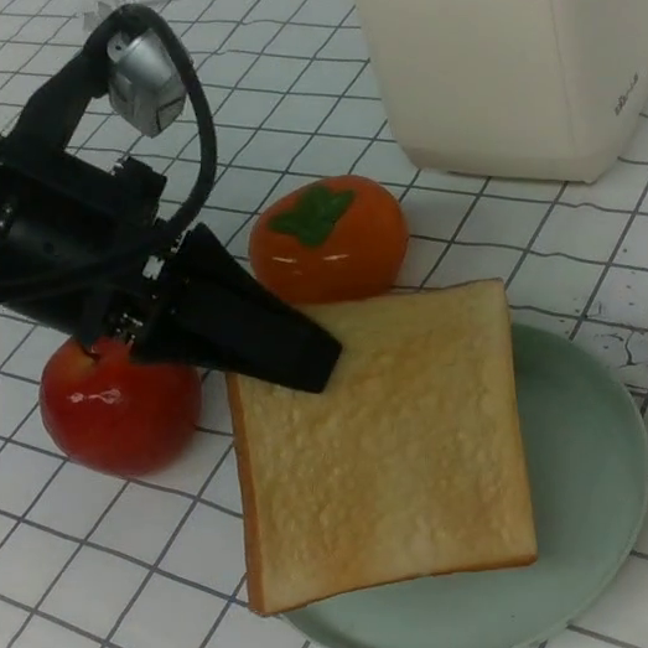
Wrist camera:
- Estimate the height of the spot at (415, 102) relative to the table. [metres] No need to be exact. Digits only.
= 0.07
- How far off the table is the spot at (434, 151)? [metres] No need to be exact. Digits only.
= 0.04
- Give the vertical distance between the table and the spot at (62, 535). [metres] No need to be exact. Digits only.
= 0.00
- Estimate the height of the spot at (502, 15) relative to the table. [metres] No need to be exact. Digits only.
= 0.13
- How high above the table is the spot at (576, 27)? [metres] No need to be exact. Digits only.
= 0.11
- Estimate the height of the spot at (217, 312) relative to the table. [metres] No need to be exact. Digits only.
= 0.15
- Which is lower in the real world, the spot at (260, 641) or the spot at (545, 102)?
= spot at (260, 641)
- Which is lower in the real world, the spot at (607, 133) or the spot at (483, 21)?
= spot at (607, 133)
